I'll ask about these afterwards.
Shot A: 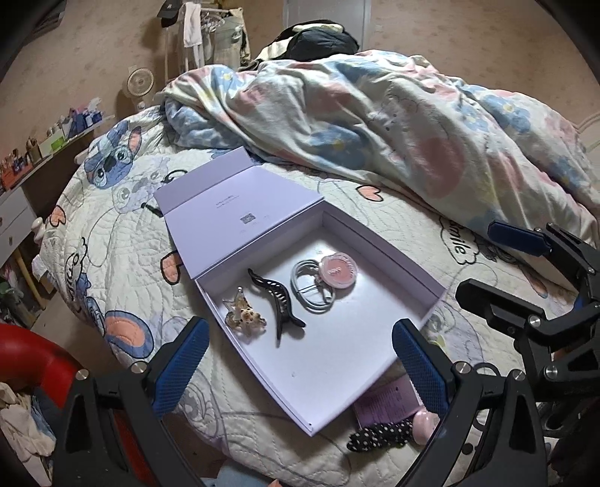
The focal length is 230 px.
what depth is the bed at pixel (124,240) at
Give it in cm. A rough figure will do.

Maybe 35 centimeters.

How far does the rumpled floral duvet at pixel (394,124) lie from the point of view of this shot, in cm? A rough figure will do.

The depth is 39 centimeters.

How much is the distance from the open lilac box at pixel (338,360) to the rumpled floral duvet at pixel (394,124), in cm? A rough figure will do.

Around 44 centimeters.

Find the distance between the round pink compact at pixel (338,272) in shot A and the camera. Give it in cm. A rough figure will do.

Depth: 30 centimeters.

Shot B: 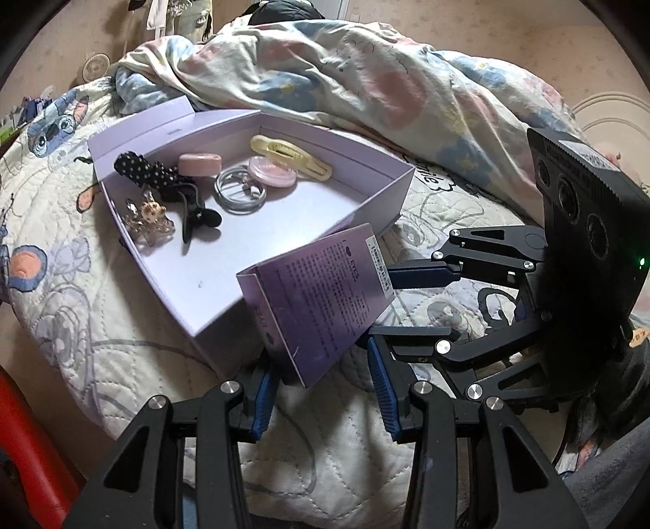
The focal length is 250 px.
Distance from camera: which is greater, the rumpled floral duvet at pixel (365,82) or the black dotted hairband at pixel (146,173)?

The rumpled floral duvet is the more distant one.

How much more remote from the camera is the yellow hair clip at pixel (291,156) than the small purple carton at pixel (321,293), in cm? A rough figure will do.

16 centimeters behind.

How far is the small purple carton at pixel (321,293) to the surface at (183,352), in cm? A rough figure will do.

Looks like 10 centimeters.

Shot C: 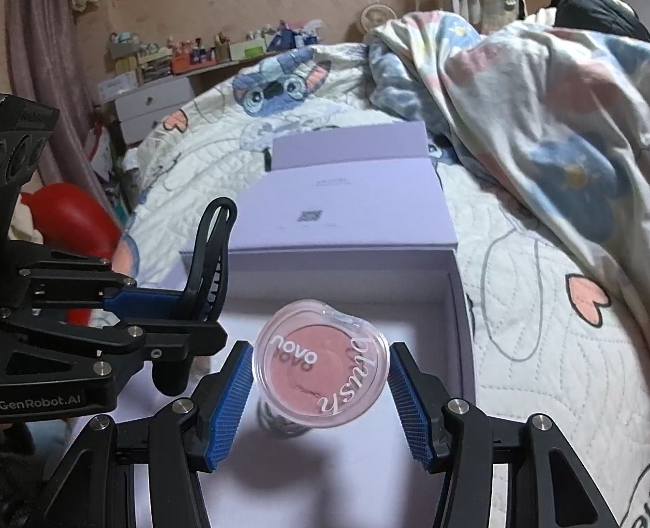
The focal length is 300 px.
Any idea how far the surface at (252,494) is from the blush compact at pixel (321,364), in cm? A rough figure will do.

That's roughly 11 centimeters.

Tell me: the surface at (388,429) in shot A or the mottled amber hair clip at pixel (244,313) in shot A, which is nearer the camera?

Looks like the surface at (388,429) in shot A.

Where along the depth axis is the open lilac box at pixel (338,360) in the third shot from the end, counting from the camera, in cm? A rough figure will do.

That's 25 centimeters.

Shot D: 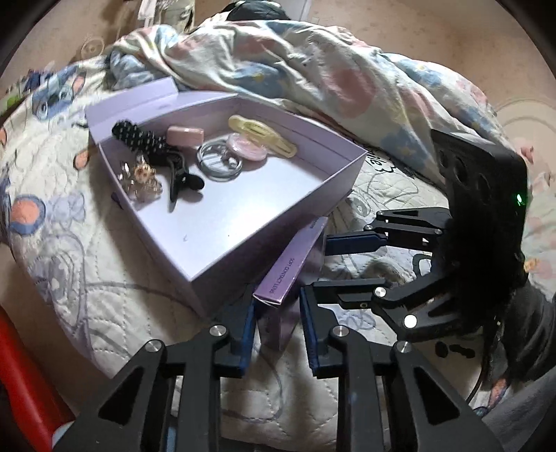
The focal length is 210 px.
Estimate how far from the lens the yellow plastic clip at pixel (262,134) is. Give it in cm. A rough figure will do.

Depth: 26 centimeters.

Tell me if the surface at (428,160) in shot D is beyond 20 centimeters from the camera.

yes

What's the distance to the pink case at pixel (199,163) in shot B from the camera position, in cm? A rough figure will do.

The depth is 21 centimeters.

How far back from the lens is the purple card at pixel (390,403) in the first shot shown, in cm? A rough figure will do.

Maybe 20 centimeters.

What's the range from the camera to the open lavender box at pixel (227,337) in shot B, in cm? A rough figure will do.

11 centimeters, roughly.

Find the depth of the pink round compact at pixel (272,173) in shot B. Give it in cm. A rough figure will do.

That's 24 centimeters.

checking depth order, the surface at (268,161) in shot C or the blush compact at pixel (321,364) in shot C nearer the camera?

The nearer one is the blush compact at pixel (321,364) in shot C.

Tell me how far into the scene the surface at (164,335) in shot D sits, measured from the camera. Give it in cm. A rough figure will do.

11 centimeters.

